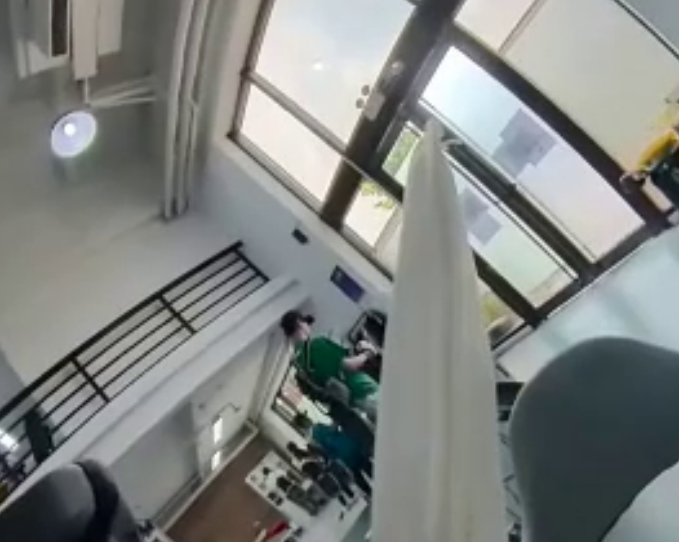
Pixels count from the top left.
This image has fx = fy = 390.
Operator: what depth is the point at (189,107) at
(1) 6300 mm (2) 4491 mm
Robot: 2
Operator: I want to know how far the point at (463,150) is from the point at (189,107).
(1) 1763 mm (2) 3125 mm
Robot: 2
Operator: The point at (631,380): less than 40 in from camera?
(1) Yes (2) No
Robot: 1
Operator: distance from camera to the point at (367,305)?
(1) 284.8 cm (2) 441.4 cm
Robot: 2
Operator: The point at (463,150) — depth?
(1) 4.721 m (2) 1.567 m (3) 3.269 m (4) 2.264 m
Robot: 3
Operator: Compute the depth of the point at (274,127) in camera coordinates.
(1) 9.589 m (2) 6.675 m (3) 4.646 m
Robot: 3
